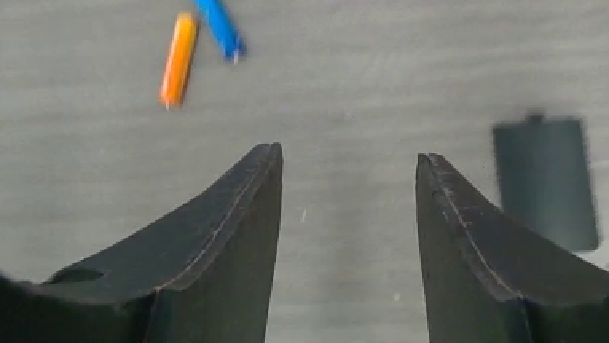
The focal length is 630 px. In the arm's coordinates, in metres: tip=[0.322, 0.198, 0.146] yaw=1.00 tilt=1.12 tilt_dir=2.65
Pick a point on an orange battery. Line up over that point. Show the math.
Orange battery: at (184, 39)
Going straight down, the gripper lands at: (401, 202)
Error right in the image ≈ -0.100 m
Error up in the image ≈ 0.075 m
Image right, in the arm's axes = (cos(yaw), sin(yaw)) = (cos(1.00), sin(1.00)) = (0.540, 0.841)
Image up, in the arm's axes = (-sin(yaw), cos(yaw)) = (-0.841, 0.540)
Move = error right × image right + error up × image up = -0.100 × (0.540, 0.841) + 0.075 × (-0.841, 0.540) = (-0.117, -0.044) m
Goal = tip + move = (0.322, 0.198) + (-0.117, -0.044) = (0.205, 0.154) m
Distance to move = √((-0.117)² + (-0.044)²) = 0.125 m
Lined up before moving (within 0.02 m)? 0.125 ≥ 0.02, so no
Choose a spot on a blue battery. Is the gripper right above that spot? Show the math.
Blue battery: at (216, 15)
Going straight down, the gripper lands at: (401, 202)
Error right in the image ≈ -0.085 m
Error up in the image ≈ 0.086 m
Image right, in the arm's axes = (cos(yaw), sin(yaw)) = (cos(1.00), sin(1.00)) = (0.540, 0.841)
Image up, in the arm's axes = (-sin(yaw), cos(yaw)) = (-0.841, 0.540)
Move = error right × image right + error up × image up = -0.085 × (0.540, 0.841) + 0.086 × (-0.841, 0.540) = (-0.118, -0.025) m
Goal = tip + move = (0.322, 0.198) + (-0.118, -0.025) = (0.204, 0.173) m
Distance to move = √((-0.118)² + (-0.025)²) = 0.121 m
Lined up (within 0.02 m)? 0.121 ≥ 0.02, so no
